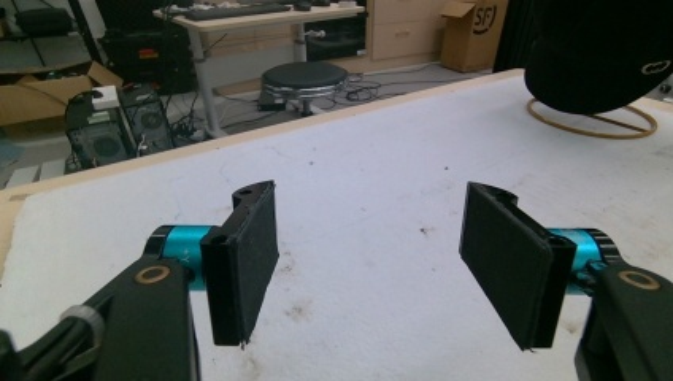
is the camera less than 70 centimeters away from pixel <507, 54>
no
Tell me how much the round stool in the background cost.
Can't tell from the photo.
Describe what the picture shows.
Two black gripper fingers with teal joints are held apart over a white, slightly stained tabletop, with a black cap on a round stand at the upper right and a cluttered room with a desk, stool, cardboard boxes and cables behind.
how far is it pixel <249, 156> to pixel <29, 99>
222.3 centimeters
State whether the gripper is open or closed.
It is open.
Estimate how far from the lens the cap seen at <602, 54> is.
39.1 centimeters
